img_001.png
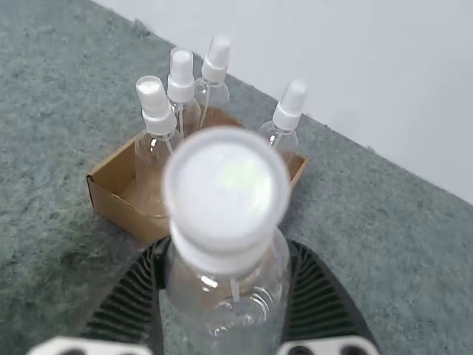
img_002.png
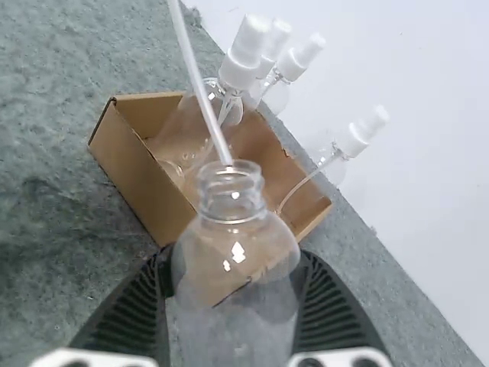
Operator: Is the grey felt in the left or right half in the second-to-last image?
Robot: right
